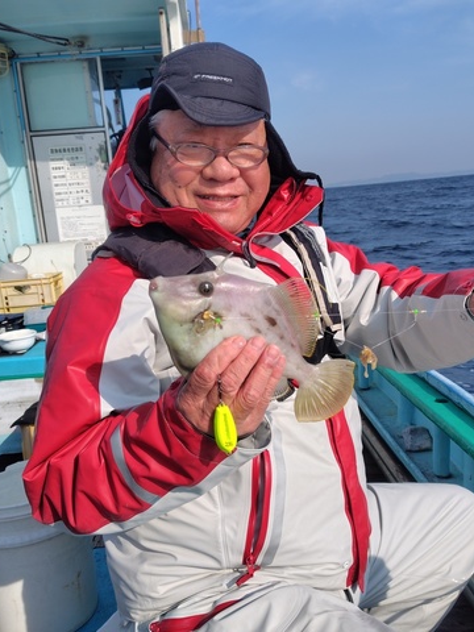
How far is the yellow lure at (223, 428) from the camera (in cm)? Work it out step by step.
Edge pixels: (219, 402), (230, 454)
Real span ≈ 5.3 cm
Apparent span = √((230 - 219)² + (454 - 402)²) = 53 px
Focal length ≈ 560 px
Distance = focal length · real span / apparent span = 560 · 5.3 / 53 = 56.0 cm
